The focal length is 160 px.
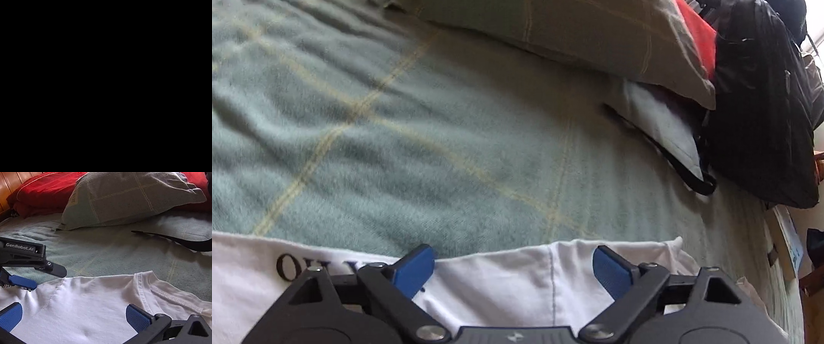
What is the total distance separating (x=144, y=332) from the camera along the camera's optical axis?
7.3 centimetres

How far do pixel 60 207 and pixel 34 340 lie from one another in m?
0.639

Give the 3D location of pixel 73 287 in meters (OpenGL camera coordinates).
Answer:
(-0.053, -0.048, -0.261)

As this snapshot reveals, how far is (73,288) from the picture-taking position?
258 mm

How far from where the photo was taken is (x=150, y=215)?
41.0 cm

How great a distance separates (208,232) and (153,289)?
233 millimetres

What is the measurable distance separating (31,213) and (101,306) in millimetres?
786

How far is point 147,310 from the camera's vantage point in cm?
19.0

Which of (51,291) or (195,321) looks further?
(51,291)

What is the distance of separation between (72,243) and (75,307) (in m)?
0.226

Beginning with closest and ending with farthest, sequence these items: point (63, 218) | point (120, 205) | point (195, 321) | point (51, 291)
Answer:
point (195, 321) → point (51, 291) → point (120, 205) → point (63, 218)

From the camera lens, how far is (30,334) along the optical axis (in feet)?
0.597

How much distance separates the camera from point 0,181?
95.2 cm

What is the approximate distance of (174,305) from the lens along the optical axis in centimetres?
19.2

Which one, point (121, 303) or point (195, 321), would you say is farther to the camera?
point (121, 303)

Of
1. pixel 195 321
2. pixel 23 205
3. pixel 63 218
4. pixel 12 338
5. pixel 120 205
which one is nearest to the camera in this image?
pixel 12 338

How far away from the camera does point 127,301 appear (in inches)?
8.38

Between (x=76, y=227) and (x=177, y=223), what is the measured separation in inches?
11.72

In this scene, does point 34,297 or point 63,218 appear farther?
point 63,218

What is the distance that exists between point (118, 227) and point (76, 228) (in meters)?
0.135

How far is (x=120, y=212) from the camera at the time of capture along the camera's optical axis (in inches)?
16.55

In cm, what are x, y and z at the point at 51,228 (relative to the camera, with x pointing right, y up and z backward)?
(-19.5, 10.8, -55.4)

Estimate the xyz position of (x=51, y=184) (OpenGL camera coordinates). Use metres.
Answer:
(-0.282, 0.408, -0.787)
